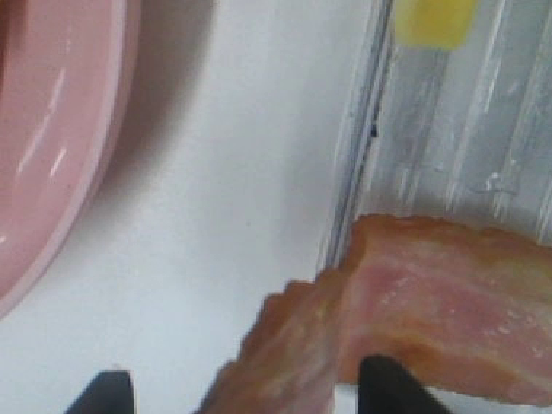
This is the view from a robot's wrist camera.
1. Has the surface at (x=152, y=191) got more than 10 centimeters of space between it and the camera?
yes
2. The surface at (x=354, y=15) — depth?
roughly 16.6 centimeters
3. Compute the depth of the surface at (x=334, y=12) in camera coordinates.
roughly 16.7 centimeters
4. depth from camera for the surface at (x=123, y=57)
roughly 14.1 centimeters
5. Hey, which is nearer the camera, the surface at (x=93, y=88) or the surface at (x=405, y=365)?
the surface at (x=93, y=88)
6. Where along the depth axis is the surface at (x=6, y=197), counting from the camera?
roughly 18.2 centimeters
